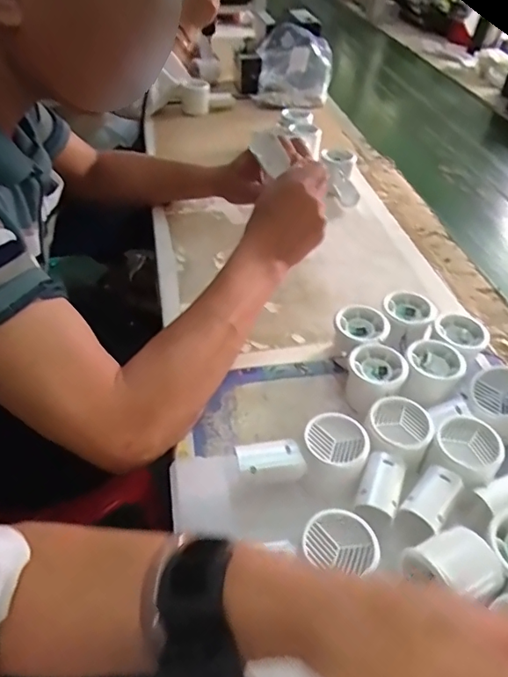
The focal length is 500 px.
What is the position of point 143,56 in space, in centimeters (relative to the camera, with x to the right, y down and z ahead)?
(-12.9, -32.9, 59.0)

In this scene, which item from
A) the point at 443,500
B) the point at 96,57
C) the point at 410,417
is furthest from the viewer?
the point at 96,57

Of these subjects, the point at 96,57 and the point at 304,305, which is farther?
the point at 304,305

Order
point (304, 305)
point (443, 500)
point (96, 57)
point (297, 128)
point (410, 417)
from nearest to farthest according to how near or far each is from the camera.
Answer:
point (443, 500)
point (410, 417)
point (96, 57)
point (304, 305)
point (297, 128)

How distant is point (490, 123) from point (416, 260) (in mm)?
886

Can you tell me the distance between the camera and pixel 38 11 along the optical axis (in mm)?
403

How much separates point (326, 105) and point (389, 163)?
0.297 metres

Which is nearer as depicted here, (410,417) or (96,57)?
(410,417)

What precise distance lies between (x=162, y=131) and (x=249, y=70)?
0.282 m

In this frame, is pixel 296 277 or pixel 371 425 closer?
pixel 371 425

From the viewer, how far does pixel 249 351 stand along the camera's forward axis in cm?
56.6

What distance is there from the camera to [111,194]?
0.753 m

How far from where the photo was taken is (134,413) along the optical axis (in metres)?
0.428

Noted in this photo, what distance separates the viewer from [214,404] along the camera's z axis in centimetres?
51.0

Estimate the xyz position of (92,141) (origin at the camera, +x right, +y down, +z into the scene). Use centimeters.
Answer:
(-32.1, -39.3, 100.5)

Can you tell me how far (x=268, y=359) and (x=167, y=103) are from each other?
0.715m

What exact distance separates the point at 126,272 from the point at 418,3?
1392 millimetres

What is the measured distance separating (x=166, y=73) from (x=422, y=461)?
0.868 metres

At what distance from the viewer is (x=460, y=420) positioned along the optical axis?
0.447m

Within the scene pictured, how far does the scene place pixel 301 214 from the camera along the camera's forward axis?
55.4 cm

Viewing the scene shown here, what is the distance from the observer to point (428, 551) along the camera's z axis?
373mm

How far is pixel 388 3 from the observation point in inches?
69.66

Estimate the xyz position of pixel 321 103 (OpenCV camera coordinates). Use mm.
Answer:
(152, -532, 1141)
